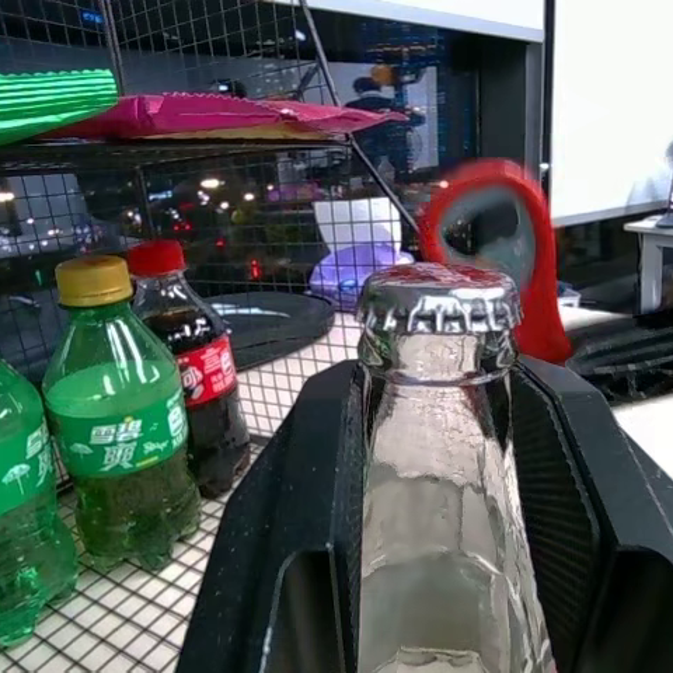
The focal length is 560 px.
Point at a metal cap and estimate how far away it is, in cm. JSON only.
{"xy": [408, 297], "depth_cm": 9.3}
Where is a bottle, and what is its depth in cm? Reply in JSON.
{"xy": [112, 393], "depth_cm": 25.3}
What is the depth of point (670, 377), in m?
0.185
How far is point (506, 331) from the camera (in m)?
0.095
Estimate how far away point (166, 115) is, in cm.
18.5
